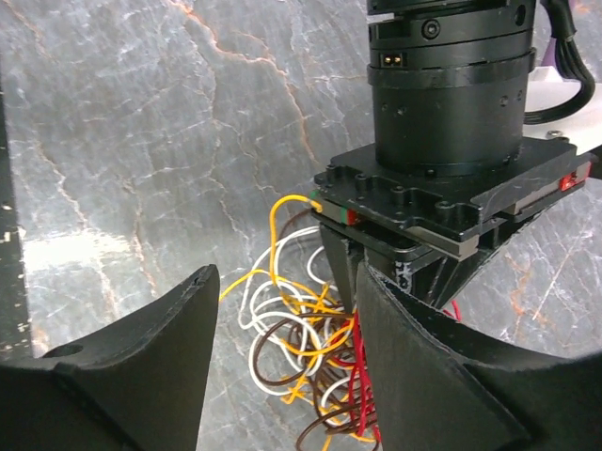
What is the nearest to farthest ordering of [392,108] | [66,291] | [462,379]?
[462,379], [392,108], [66,291]

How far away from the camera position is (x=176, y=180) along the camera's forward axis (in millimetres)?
252

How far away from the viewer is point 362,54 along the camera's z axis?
0.293m

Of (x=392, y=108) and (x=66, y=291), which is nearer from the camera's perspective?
(x=392, y=108)

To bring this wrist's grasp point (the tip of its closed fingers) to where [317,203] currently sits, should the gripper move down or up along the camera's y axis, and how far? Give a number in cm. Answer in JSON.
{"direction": "up", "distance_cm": 2.7}

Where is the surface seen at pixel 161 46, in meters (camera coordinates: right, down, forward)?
(-0.093, -0.119, 0.267)

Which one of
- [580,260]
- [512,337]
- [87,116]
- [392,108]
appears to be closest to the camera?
[392,108]

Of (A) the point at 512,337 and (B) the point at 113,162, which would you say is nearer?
(B) the point at 113,162

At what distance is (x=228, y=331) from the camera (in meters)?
0.240

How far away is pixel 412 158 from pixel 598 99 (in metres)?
0.106

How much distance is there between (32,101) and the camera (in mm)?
246

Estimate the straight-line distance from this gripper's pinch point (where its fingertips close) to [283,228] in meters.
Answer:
0.110

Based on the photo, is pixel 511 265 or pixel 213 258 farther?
pixel 511 265

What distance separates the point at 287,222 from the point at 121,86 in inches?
5.42

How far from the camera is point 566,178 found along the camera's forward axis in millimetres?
164

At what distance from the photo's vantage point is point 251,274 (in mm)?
249

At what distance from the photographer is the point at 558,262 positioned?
28.8cm

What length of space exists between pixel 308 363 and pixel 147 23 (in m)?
0.245

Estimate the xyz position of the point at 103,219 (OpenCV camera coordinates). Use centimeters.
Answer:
(-11.8, -0.4, 24.0)

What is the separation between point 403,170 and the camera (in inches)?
6.18

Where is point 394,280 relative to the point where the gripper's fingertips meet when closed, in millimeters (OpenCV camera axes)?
(40, 3, 2)

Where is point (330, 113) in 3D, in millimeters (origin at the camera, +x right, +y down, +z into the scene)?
(20, -77, 279)

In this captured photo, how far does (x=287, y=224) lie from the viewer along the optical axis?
10.19 inches

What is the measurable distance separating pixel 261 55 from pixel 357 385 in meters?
0.222

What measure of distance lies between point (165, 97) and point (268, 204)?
0.097 metres

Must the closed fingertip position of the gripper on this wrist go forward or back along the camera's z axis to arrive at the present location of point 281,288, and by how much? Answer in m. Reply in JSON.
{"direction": "forward", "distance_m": 0.101}

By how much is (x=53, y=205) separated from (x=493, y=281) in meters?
0.284
